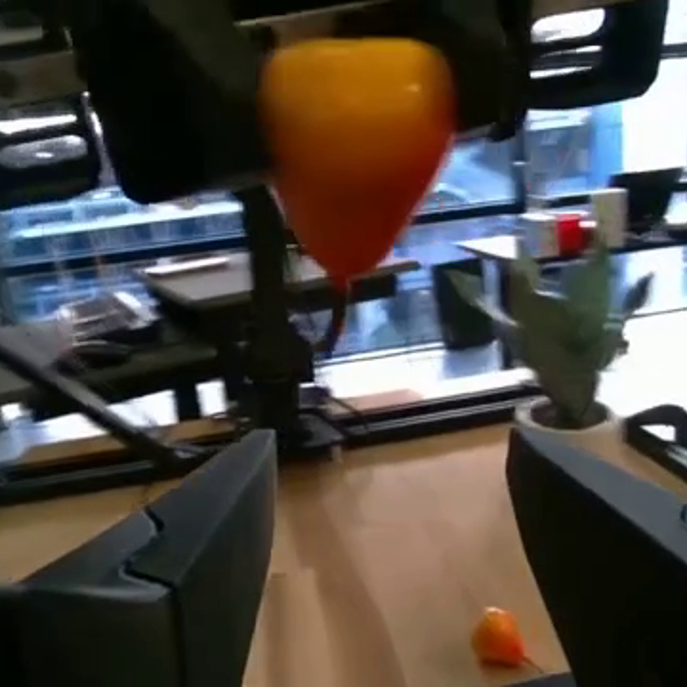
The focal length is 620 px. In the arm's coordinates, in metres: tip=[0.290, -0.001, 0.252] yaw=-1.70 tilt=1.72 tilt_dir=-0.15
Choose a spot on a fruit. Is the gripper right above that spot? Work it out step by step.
Fruit: at (352, 115)
Where the gripper would land: below the image
Error right in the image ≈ -0.003 m
Error up in the image ≈ -0.018 m (measured parallel to the ground, though from here the point appears above the landing spot)
Image right, in the arm's axes = (cos(yaw), sin(yaw)) = (cos(-1.70), sin(-1.70)) = (-0.129, -0.992)
Image up, in the arm's axes = (-sin(yaw), cos(yaw)) = (0.992, -0.129)
Move = error right × image right + error up × image up = -0.003 × (-0.129, -0.992) + (-0.018) × (0.992, -0.129) = (-0.017, 0.005) m
Target = tip + move = (0.290, -0.001) + (-0.017, 0.005) = (0.273, 0.004) m
Length of the move = √((-0.017)² + 0.005²) = 0.018 m
Lined up (within 0.02 m)? 0.018 < 0.02, so yes
